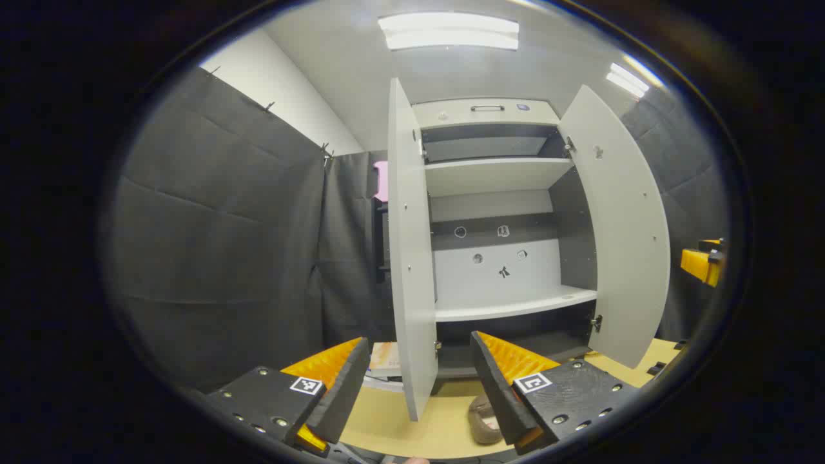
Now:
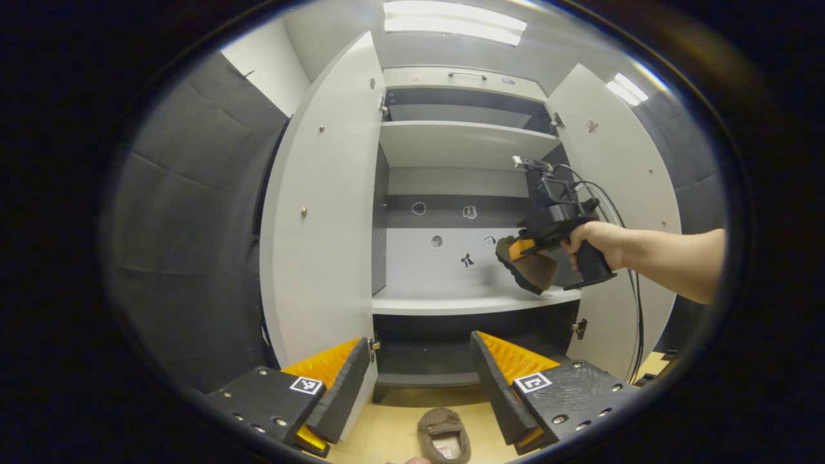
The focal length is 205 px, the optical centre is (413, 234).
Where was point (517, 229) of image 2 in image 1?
[544, 242]
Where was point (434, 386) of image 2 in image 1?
hidden
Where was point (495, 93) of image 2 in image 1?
[514, 124]
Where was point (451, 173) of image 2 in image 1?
[483, 197]
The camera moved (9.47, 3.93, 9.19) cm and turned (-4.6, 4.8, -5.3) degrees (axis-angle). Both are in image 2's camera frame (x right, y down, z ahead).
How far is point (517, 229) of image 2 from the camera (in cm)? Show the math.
In image 1: (544, 242)
Lens distortion: too large to triangulate
Depth ≈ 65.0 cm
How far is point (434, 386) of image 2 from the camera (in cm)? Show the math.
In image 1: hidden, so can't triangulate
Depth ≈ 30.4 cm
